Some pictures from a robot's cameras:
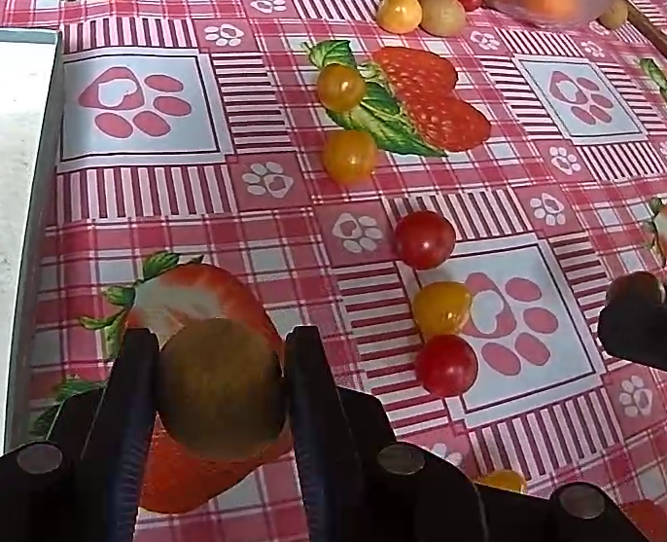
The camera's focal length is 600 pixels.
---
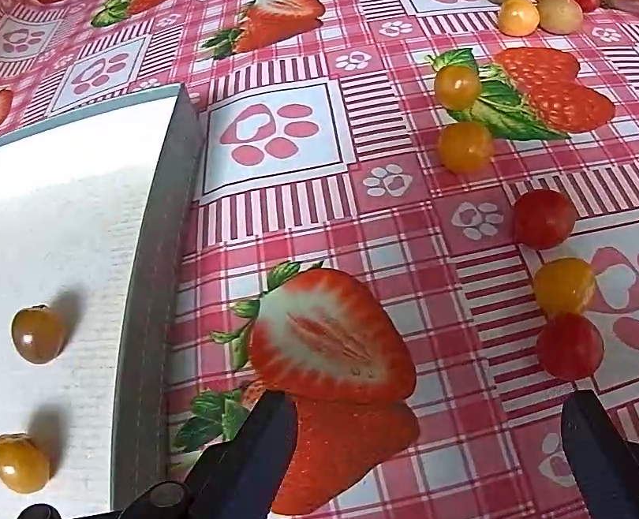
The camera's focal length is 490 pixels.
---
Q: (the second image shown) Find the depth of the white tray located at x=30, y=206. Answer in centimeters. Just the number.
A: 23.4
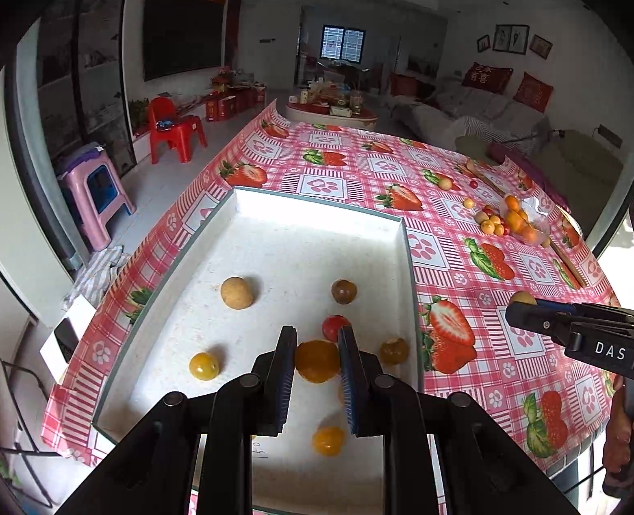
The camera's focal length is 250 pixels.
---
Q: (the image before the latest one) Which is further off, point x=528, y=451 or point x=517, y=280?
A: point x=517, y=280
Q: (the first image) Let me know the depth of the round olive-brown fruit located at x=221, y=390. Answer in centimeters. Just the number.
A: 10.3
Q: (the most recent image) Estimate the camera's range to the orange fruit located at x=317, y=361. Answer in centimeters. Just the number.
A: 10.4
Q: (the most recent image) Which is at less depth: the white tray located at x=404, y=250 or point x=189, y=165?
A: white tray located at x=404, y=250
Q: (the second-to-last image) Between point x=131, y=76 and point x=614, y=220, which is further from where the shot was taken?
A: point x=131, y=76
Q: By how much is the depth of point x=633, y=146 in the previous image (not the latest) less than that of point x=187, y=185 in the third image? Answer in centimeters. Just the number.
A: 123.0
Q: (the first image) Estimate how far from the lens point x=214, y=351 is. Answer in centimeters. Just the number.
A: 10.7
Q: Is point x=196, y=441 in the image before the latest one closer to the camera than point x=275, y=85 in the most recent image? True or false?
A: True
